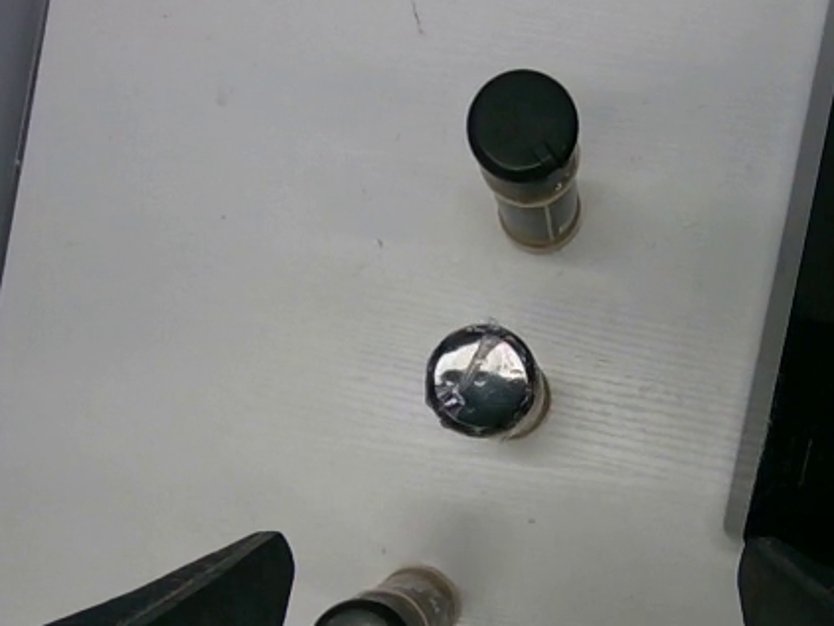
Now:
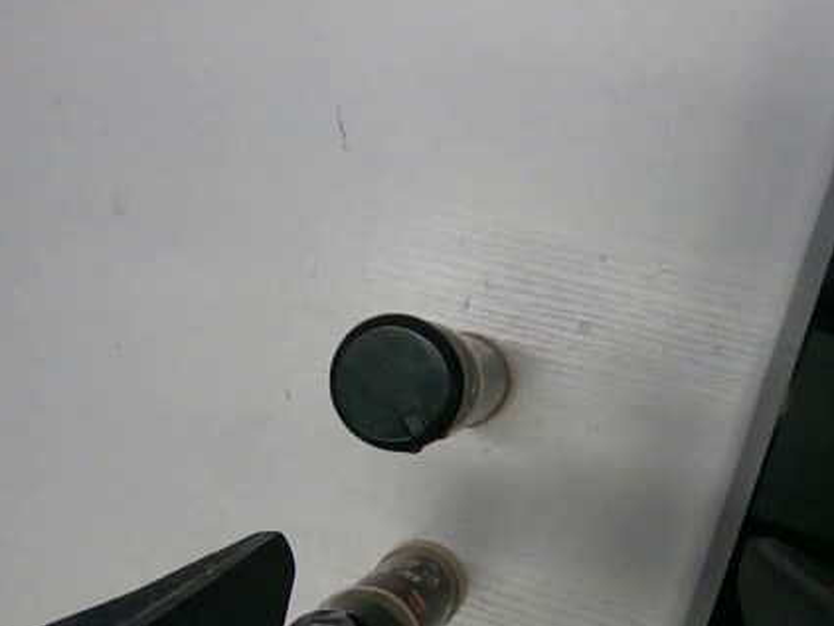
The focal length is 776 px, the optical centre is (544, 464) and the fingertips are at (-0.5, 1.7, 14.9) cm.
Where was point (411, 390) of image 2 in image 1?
[540, 125]
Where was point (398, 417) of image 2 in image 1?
[529, 149]
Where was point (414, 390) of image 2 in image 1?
[542, 125]
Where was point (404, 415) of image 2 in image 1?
[535, 146]
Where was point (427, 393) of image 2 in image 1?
[554, 128]
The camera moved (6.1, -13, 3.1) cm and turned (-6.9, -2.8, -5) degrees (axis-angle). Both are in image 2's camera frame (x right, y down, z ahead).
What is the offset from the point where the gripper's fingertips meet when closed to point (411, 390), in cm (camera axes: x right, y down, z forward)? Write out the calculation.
Same point in image 1: (540, 125)
Lens distortion: small
Corrected for the turn = (540, 125) rotated by (6.9, 2.8, 5) degrees = (615, 9)
Shift in y = 9 - 390 = -381 px
Pixels from centre = 9 - 464 = -455 px
Depth = (focal length * move down - pixels from centre * move ahead) / shift = (776 * (-13) - (-455) * 3.1) / (-381) = (-10088 - (-1410.5)) / (-381) = -8677.5 / (-381) = 22.8 cm
Right of the camera = (x - centre x) * depth / focal length = (411 - 544) * 22.8 / 776 = -3.9 cm
Down from the camera = (y - centre y) * depth / focal length = (390 - 464) * 22.8 / 776 = -2.2 cm
From the fingertips = (right, down, depth) - fingertips = (-3.9, -2.2, 22.8) - (-0.5, 1.7, 14.9) = (-3.4, -3.9, 7.9) cm
Would closing now pinch that exact spot? no
